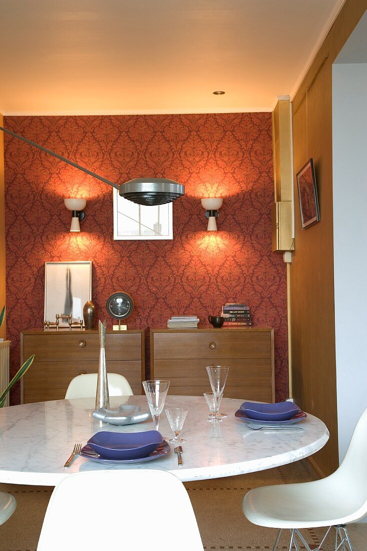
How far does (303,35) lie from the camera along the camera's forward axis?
11.2 feet

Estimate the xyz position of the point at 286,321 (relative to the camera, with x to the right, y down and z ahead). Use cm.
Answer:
(88, 39, 477)

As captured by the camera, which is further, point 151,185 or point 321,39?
point 321,39

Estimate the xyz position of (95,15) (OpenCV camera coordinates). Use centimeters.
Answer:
(-49, -145, 311)

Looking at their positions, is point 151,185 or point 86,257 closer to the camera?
point 151,185

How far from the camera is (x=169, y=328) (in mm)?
4383

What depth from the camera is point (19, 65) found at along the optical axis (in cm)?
378

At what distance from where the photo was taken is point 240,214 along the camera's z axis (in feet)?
15.8

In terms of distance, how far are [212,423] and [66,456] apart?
615mm

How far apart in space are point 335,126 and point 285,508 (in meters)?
2.10

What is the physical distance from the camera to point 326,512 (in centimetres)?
192

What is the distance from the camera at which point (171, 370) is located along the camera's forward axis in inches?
168

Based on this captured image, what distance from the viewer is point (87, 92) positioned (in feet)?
14.1

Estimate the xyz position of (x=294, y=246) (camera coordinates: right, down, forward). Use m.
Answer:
(0.89, -0.24, 4.47)

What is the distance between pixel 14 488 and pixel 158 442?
2.34 m

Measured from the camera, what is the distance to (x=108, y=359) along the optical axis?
4.26 m

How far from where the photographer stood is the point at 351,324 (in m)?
3.12

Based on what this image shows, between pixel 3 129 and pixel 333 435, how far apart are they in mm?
2391

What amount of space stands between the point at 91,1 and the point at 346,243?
6.26ft

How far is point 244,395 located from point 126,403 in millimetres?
1924

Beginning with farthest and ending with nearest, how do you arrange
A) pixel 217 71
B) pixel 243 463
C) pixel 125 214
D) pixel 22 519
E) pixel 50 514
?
pixel 125 214 > pixel 217 71 > pixel 22 519 > pixel 243 463 > pixel 50 514

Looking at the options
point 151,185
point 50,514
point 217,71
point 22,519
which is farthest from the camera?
point 217,71

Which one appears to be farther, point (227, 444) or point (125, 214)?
point (125, 214)
